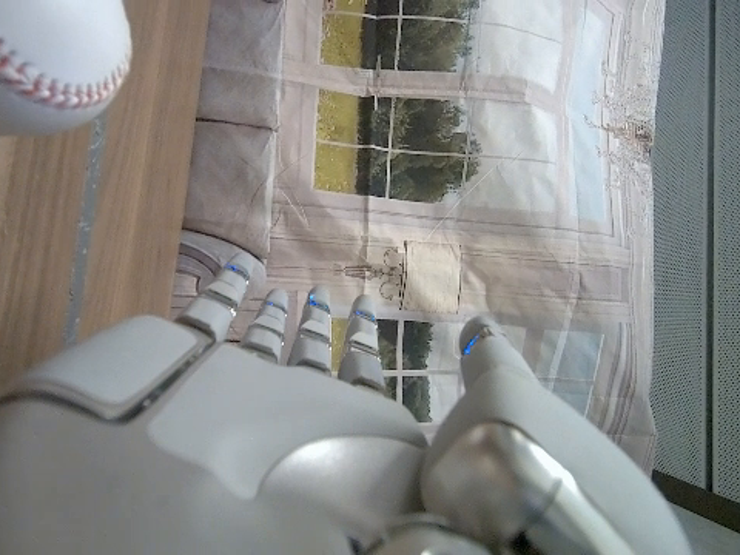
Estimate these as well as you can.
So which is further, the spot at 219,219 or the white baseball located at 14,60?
the spot at 219,219
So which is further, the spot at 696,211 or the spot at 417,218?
the spot at 696,211
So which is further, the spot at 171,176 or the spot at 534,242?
the spot at 534,242
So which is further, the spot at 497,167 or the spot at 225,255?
the spot at 497,167
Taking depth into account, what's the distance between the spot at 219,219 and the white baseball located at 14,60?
441 millimetres
